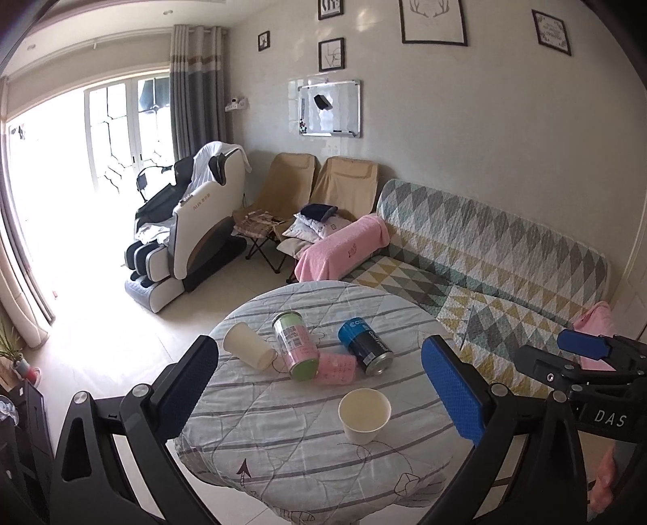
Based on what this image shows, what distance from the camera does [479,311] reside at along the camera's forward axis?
101.2cm

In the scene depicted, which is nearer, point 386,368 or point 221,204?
point 386,368

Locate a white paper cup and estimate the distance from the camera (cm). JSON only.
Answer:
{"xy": [365, 415], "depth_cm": 30.7}

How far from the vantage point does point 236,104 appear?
205.6 cm

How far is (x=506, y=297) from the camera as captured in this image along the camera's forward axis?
1.063 m

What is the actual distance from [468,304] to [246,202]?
2426mm

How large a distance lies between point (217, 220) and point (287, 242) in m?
0.657

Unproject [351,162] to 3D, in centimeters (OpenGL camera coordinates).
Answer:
(23.7, 73.6, -165.4)

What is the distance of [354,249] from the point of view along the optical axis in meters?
1.264

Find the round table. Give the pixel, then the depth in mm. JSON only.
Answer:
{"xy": [307, 456], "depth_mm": 296}

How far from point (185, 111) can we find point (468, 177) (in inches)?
99.11

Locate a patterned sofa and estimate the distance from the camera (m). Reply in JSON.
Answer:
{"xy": [485, 259], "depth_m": 1.117}

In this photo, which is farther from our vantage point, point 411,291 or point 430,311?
point 411,291

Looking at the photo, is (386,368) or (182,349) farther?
(182,349)

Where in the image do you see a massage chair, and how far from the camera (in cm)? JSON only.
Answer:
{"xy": [190, 238], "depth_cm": 160.5}

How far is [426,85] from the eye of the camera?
1.100 m

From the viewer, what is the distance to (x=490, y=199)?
116.2 cm

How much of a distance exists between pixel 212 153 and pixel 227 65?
1299 millimetres

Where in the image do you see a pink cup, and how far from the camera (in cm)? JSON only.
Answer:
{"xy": [337, 366], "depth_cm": 39.6}

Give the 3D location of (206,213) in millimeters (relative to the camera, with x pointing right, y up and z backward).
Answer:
(-823, 388, -1695)

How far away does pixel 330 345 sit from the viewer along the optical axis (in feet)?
1.636

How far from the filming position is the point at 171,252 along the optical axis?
59.63 inches

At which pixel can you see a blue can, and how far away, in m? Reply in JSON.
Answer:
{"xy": [365, 345], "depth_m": 0.429}
